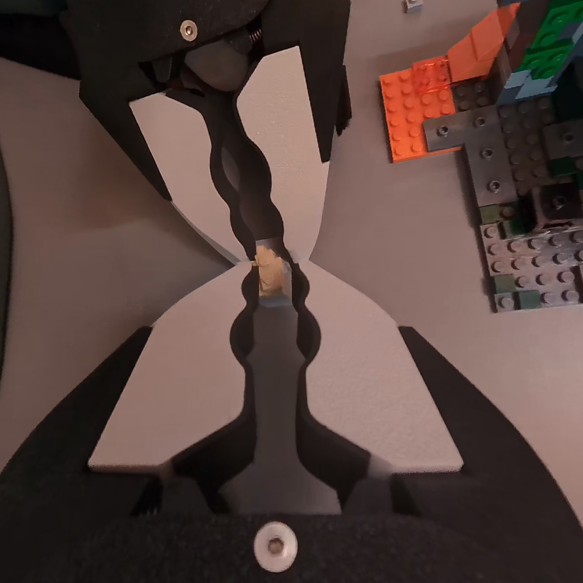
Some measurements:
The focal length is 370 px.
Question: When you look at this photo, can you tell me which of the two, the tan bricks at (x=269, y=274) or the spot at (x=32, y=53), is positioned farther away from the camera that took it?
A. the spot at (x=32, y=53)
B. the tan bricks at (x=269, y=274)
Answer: A

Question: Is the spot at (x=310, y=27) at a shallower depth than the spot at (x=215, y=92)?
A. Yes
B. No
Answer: A

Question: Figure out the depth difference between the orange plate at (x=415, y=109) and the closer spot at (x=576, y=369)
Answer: 3.0 centimeters.

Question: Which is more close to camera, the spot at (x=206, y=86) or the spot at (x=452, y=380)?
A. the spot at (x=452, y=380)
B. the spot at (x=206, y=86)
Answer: A

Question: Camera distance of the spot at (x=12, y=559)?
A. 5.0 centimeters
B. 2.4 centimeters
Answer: A

